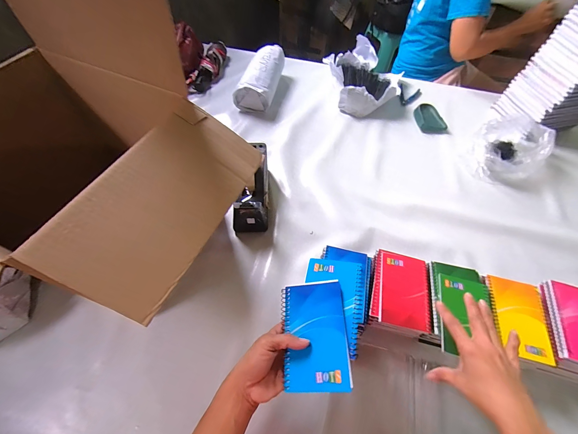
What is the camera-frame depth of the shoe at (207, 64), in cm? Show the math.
Opposite edges: (222, 42), (190, 93)
Actual span across the view ≈ 21.4 cm
Apparent span = √((222 - 190)² + (93 - 42)²) = 60 px
Focal length ≈ 260 px
Distance from the camera = focal length × actual span / apparent span = 260 × 21.4 / 60 = 92.7 cm
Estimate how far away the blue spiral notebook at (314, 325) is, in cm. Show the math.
Opposite edges: (316, 282), (318, 393)
Actual span across the view ≈ 14.7 cm
Apparent span = √((318 - 316)² + (393 - 282)²) = 111 px
Distance from the camera = focal length × actual span / apparent span = 260 × 14.7 / 111 = 34.4 cm
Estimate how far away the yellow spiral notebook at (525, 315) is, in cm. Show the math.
Opposite edges: (487, 275), (556, 365)
Actual span across the view ≈ 19.1 cm
Apparent span = √((556 - 487)² + (365 - 275)²) = 113 px
Distance from the camera = focal length × actual span / apparent span = 260 × 19.1 / 113 = 43.9 cm
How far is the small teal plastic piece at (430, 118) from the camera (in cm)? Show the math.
Opposite edges: (420, 104), (440, 134)
Actual span across the view ≈ 11.3 cm
Apparent span = √((440 - 420)² + (134 - 104)²) = 36 px
Distance from the camera = focal length × actual span / apparent span = 260 × 11.3 / 36 = 81.6 cm
